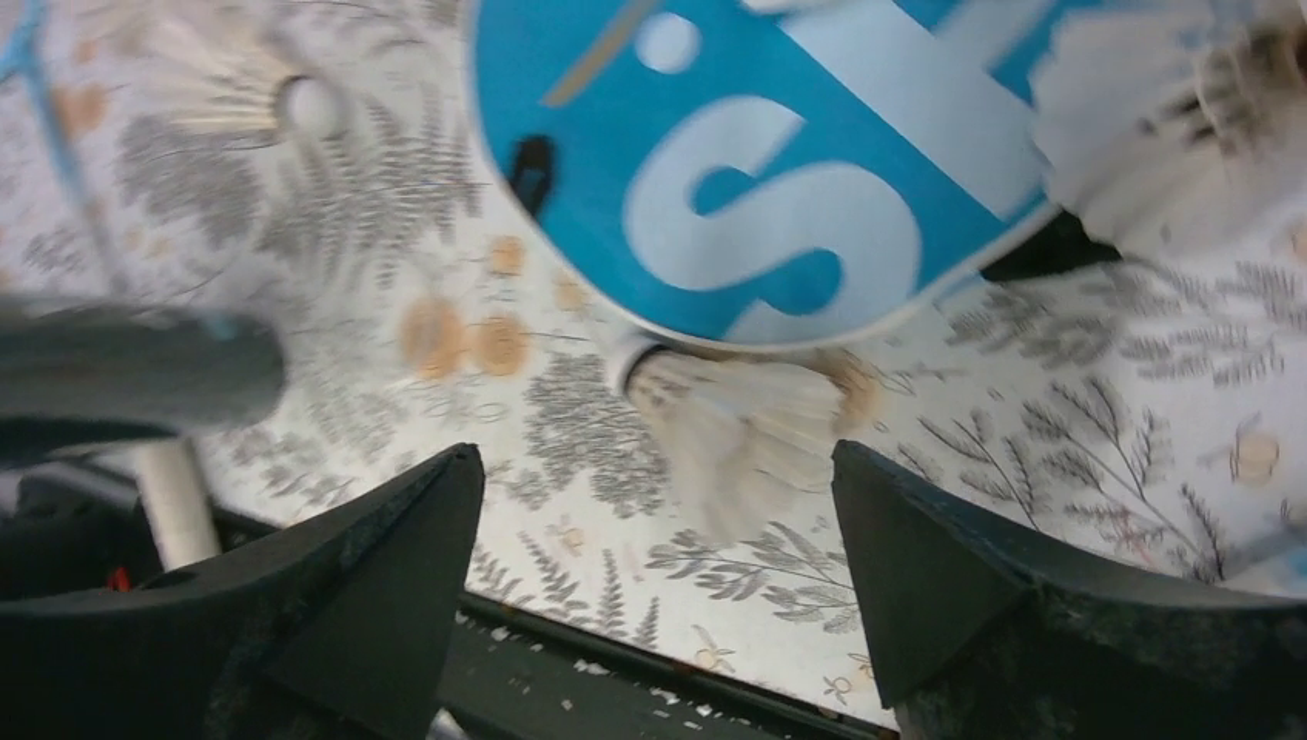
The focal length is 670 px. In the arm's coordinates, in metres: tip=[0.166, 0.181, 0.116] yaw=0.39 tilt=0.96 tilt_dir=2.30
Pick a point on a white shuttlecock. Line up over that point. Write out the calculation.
White shuttlecock: pixel (740, 424)
Going straight down, the gripper lands at: (768, 431)
Offset right in the image ≈ -0.006 m
Offset up in the image ≈ 0.003 m
Image right, in the arm's axes = (cos(yaw), sin(yaw)) = (cos(0.39), sin(0.39)) = (0.925, 0.380)
Image up, in the arm's axes = (-sin(yaw), cos(yaw)) = (-0.380, 0.925)
Move = offset right × image right + offset up × image up = -0.006 × (0.925, 0.380) + 0.003 × (-0.380, 0.925) = (-0.007, 0.000) m
New position = tip + move = (0.166, 0.181) + (-0.007, 0.000) = (0.159, 0.181) m
Length of the move = √((-0.007)² + 0.000²) = 0.007 m
Lined up to begin with (within 0.02 m)? 0.007 < 0.02, so yes
